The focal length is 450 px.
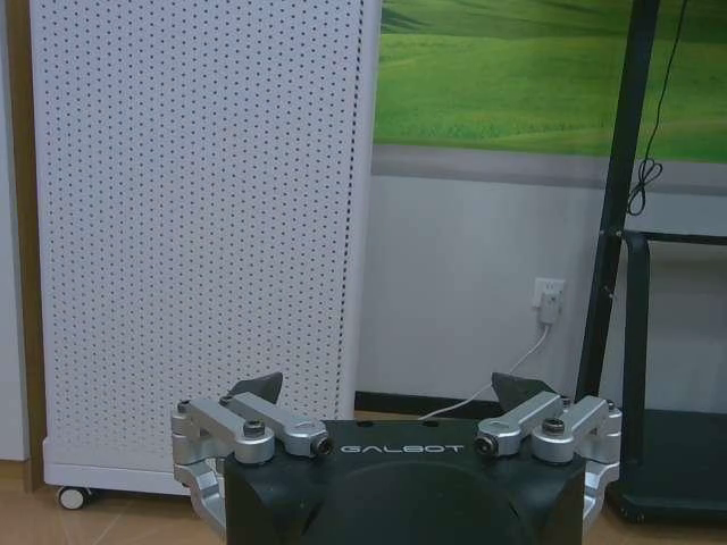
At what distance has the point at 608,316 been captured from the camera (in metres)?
1.119

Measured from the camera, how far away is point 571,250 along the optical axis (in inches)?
48.88

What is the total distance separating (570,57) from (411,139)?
18.30 inches

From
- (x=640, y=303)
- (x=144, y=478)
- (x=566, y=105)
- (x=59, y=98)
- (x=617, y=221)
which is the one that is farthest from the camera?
(x=566, y=105)

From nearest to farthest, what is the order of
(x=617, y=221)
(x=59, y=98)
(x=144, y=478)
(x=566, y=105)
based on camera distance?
(x=59, y=98) < (x=144, y=478) < (x=617, y=221) < (x=566, y=105)

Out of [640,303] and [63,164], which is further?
[640,303]

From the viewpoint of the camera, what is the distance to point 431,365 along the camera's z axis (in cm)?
130.9

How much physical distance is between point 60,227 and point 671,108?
56.78 inches

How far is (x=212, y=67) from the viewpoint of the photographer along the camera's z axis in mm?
699

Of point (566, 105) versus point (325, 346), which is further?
point (566, 105)

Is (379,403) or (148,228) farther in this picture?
(379,403)

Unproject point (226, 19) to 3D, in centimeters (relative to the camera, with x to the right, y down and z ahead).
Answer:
(-21.4, -40.3, 68.8)

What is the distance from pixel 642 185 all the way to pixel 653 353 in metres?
0.480

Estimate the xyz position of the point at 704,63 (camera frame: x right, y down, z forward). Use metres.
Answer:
(0.887, -0.564, 1.154)

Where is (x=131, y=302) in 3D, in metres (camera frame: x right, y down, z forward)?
(-0.400, 0.041, 0.763)

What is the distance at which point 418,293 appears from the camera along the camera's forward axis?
128.0 cm

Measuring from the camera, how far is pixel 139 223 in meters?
0.741

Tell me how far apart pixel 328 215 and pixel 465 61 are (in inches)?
28.70

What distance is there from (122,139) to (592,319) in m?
1.109

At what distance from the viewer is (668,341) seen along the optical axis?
126.9 centimetres

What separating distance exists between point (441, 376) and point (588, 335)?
415 mm

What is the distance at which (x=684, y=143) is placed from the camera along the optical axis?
118.6cm

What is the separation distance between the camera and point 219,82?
0.702 m
